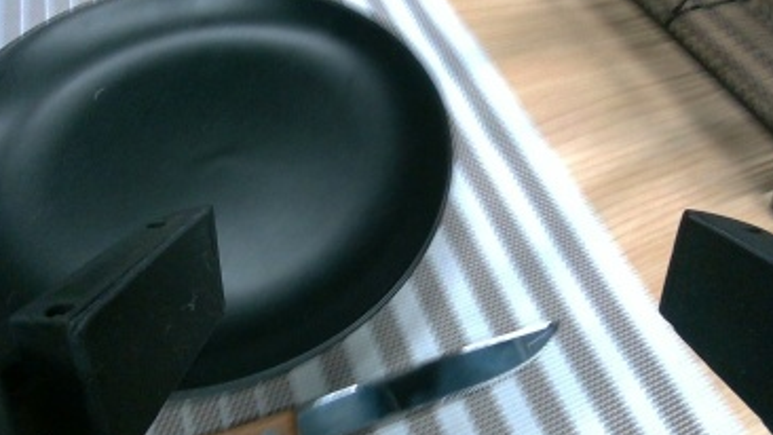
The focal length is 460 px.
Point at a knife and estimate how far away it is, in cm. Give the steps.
Location: (294, 431)
Edges: (349, 386), (364, 430)
Size in pixels = √((364 − 349)² + (430 − 386)²) = 46 px
Actual size ≈ 1.6 cm
Depth = focal length × actual size / size in pixels = 460 × 1.6 / 46 = 16.0 cm
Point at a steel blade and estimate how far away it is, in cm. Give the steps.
Location: (351, 410)
Edges: (300, 430), (554, 332)
Size in pixels = √((554 − 300)² + (430 − 332)²) = 272 px
Actual size ≈ 10.3 cm
Depth = focal length × actual size / size in pixels = 460 × 10.3 / 272 = 17.4 cm
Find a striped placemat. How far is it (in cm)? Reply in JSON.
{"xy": [611, 400], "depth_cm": 17.2}
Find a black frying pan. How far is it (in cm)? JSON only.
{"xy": [227, 96], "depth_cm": 22.9}
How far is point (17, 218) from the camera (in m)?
0.184
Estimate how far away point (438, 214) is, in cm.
17.5
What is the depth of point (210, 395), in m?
0.137
